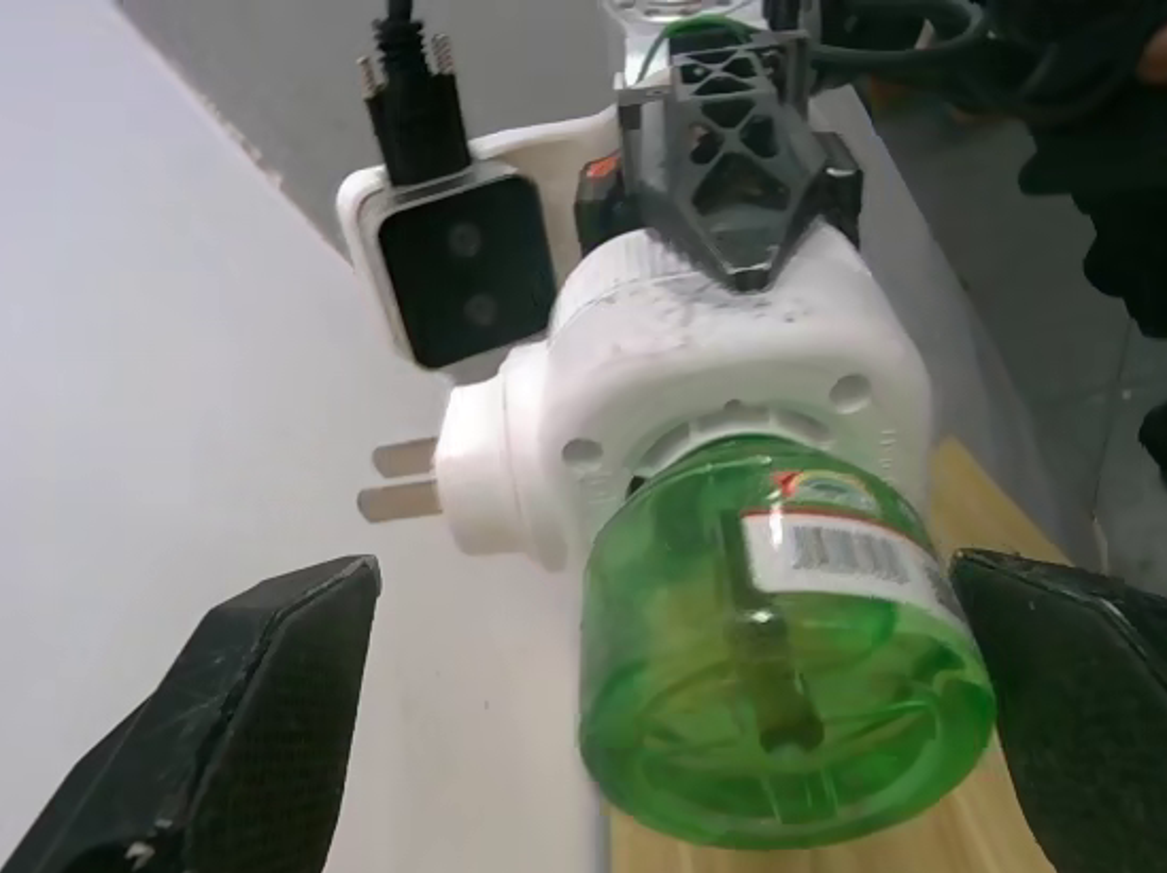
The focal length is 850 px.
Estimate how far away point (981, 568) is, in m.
0.094
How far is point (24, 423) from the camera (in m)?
0.375
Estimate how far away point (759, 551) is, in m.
0.083
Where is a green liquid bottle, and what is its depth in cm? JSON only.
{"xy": [785, 691], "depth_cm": 8.3}
